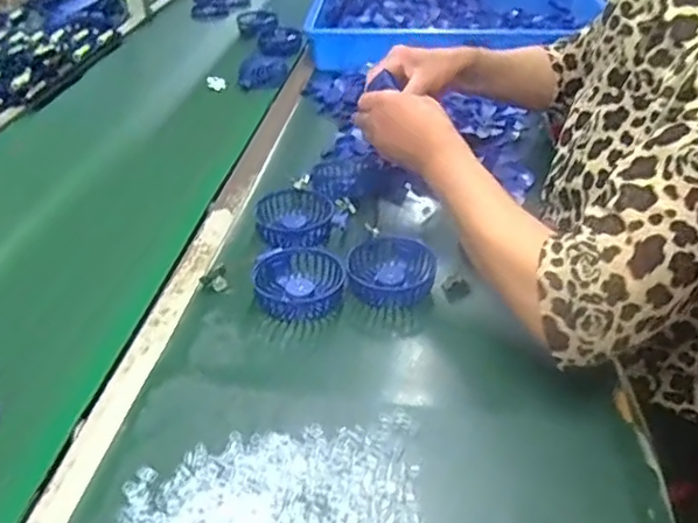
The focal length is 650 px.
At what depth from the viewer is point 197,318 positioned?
2.039 feet

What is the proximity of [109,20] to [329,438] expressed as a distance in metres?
1.272

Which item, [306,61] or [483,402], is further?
[306,61]

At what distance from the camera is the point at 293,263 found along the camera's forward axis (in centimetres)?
65.4

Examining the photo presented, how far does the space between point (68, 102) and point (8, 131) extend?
5.34 inches

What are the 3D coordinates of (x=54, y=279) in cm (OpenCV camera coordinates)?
(-45.0, 2.8, 99.6)

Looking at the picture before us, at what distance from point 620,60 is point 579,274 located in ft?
0.986

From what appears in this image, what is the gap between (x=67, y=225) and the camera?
103.2cm

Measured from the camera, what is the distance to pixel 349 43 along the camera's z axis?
114.4 cm

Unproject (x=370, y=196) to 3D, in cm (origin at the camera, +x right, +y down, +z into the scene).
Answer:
(2.7, -8.1, 81.2)

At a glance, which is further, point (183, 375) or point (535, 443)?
point (183, 375)

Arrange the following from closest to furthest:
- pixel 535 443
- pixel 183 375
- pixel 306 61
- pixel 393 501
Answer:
pixel 393 501 → pixel 535 443 → pixel 183 375 → pixel 306 61

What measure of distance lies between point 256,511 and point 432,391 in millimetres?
180

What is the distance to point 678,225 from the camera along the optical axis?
18.25 inches

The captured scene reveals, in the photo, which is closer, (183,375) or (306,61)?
(183,375)

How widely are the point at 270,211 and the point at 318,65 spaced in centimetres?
52.6

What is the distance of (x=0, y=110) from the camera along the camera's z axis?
1.015 m

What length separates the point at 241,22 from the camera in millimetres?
1346

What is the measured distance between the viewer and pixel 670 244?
0.465 m

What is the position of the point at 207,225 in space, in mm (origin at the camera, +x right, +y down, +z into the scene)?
(-166, -42, 761)

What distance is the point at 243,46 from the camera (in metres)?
1.295

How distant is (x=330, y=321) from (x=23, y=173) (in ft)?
2.093

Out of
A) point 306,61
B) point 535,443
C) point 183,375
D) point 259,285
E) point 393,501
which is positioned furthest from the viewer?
point 306,61
